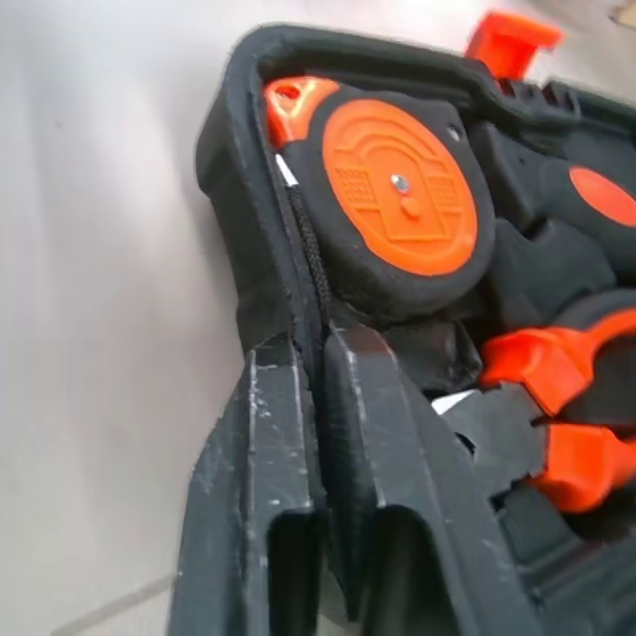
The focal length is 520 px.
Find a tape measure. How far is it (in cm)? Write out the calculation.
Pixel: (384, 166)
Edges: (347, 87), (439, 308)
Size in the image = sqrt((439 - 347)^2 + (308 - 87)^2) = 239 px
Real size: about 5.0 cm
Distance = focal length * real size / size in the image = 520 * 5.0 / 239 = 10.9 cm
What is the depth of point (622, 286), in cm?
12.8
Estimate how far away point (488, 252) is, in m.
0.109
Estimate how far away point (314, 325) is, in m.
0.083
